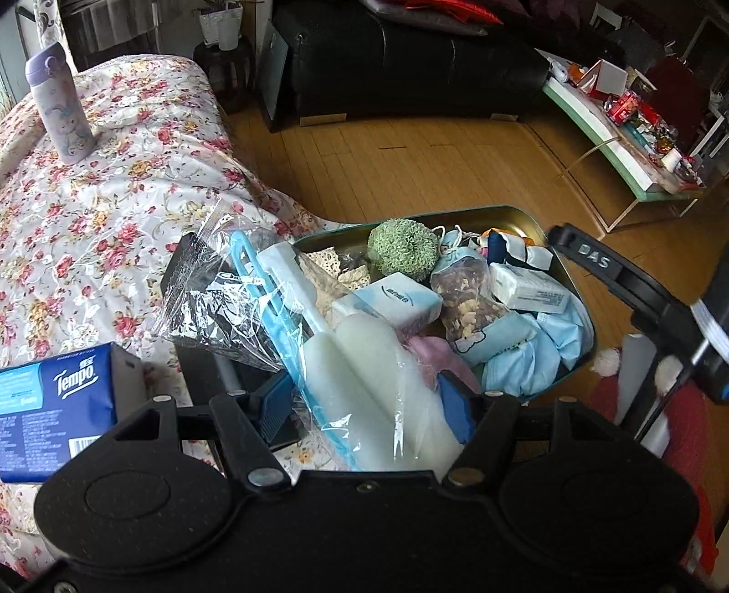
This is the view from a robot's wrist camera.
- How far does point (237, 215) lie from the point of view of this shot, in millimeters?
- 308 mm.
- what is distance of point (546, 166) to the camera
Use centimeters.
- 108.6 cm.
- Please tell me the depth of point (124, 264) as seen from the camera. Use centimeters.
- 26.1 cm.
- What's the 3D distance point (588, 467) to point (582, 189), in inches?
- 52.8 in.
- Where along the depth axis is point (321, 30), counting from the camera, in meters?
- 0.670 m.
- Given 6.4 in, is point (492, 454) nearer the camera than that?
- Yes.
